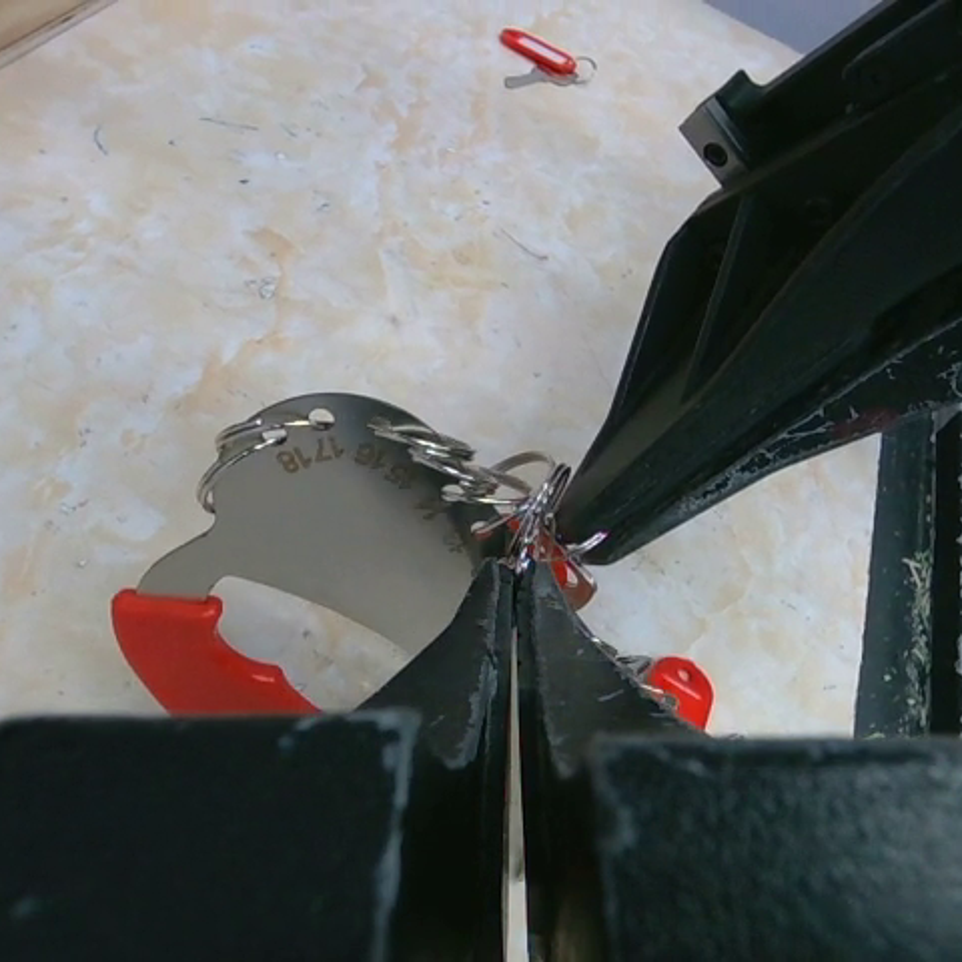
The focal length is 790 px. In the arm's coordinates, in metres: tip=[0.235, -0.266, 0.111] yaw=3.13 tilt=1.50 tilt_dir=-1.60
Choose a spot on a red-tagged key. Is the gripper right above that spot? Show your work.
Red-tagged key: pixel (528, 45)
Where the gripper would land: (518, 583)
Offset right in the image ≈ 0.021 m
Offset up in the image ≈ 0.403 m
Image right, in the arm's axes = (cos(yaw), sin(yaw)) = (cos(3.13), sin(3.13)) = (-1.000, 0.012)
Image up, in the arm's axes = (-sin(yaw), cos(yaw)) = (-0.012, -1.000)
Move = offset right · image right + offset up · image up = 0.021 · (-1.000, 0.012) + 0.403 · (-0.012, -1.000) = (-0.026, -0.403) m
Goal = tip + move = (0.235, -0.266) + (-0.026, -0.403) = (0.209, -0.669) m
Distance to move = √((-0.026)² + (-0.403)²) = 0.404 m
Lined up (within 0.02 m)? 0.404 ≥ 0.02, so no
